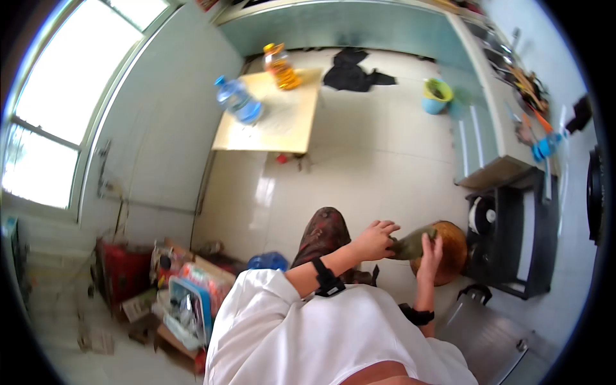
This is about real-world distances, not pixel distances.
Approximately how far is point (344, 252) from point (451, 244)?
108.1 cm

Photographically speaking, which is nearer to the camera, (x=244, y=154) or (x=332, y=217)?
(x=332, y=217)

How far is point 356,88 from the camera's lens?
1498 millimetres

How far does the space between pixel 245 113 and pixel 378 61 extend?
51.66 inches

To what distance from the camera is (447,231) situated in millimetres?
1021

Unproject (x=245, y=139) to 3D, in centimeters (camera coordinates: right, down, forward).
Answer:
(-35.7, -35.5, 119.7)

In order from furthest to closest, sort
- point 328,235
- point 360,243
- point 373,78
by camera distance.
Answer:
point 373,78, point 328,235, point 360,243

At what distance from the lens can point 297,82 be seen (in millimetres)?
1159

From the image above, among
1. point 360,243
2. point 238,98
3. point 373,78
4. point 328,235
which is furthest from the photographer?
point 373,78

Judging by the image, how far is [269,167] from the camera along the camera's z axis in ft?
5.021

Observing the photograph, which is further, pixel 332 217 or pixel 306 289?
pixel 332 217

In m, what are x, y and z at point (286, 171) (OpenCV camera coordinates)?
(-0.110, -0.170, 1.481)

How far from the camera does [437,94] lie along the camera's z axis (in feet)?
3.608

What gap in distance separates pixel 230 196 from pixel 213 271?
111.8 centimetres

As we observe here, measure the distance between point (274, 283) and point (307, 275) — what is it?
0.237ft

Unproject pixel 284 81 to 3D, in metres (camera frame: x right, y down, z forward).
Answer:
(-0.111, -0.743, 1.142)

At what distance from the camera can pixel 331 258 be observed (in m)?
0.396

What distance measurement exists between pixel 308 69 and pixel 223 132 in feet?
2.375

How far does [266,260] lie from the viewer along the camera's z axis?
4.103ft

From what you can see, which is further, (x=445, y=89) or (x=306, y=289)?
(x=445, y=89)

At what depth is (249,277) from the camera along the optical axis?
13.56 inches

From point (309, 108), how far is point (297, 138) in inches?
8.59

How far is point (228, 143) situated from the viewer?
1238 mm
